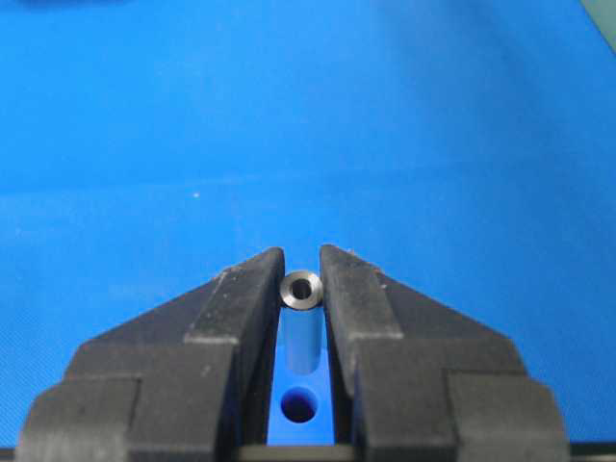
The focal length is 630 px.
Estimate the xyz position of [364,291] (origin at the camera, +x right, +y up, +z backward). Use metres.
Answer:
(0.010, -0.008, -0.102)

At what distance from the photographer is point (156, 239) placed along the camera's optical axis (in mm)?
314

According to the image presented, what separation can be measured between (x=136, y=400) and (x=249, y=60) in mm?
349

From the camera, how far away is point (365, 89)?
38.6 cm

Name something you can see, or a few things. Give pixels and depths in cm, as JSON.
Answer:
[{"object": "shaft", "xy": [301, 289], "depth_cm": 13.7}]

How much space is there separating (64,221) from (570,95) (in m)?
0.311

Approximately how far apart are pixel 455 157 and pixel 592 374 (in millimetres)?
139

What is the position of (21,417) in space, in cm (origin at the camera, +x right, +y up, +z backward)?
(-11.7, -7.4, -26.0)

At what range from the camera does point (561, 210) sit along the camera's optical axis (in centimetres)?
34.1

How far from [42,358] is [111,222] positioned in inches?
3.02

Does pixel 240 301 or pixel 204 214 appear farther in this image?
pixel 204 214

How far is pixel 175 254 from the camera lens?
30.9cm

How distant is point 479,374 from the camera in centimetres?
7.8

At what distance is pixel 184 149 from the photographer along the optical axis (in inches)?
13.76

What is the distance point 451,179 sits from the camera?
1.144 feet

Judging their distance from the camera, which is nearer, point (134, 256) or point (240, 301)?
point (240, 301)

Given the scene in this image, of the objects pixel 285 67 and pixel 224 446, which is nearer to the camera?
pixel 224 446

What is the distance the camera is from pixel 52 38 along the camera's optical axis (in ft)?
1.299
